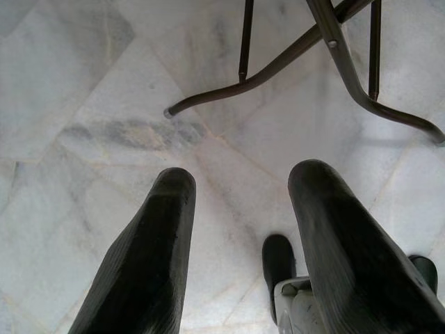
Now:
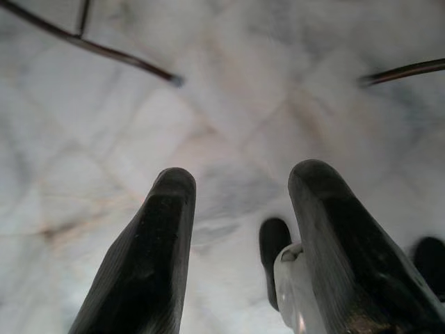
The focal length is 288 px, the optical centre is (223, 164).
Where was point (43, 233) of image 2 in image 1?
out of view
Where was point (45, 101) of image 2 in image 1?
out of view
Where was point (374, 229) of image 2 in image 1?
on the gripper
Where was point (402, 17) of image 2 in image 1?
hidden
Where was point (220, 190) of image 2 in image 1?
hidden
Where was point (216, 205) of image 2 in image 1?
hidden
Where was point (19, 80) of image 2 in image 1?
out of view
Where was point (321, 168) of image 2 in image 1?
on the gripper
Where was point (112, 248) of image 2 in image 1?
on the gripper
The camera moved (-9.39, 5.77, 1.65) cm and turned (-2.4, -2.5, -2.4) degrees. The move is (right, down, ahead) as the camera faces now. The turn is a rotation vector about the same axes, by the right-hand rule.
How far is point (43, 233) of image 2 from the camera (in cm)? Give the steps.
Match in image 1: out of view, so can't triangulate
Depth ≈ 73.6 cm
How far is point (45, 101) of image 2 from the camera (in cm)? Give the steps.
Match in image 1: out of view, so can't triangulate
Depth ≈ 81.2 cm
